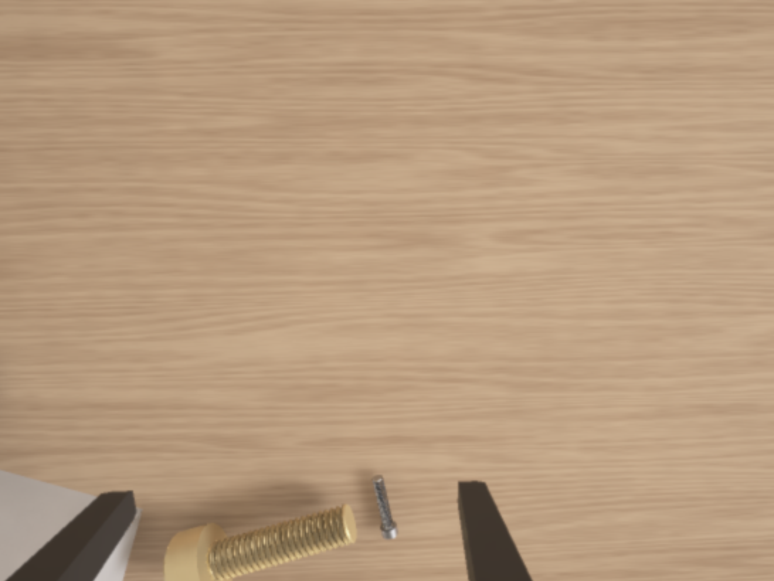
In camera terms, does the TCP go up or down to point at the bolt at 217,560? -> down
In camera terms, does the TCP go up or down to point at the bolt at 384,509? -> down
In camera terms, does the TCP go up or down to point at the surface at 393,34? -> up
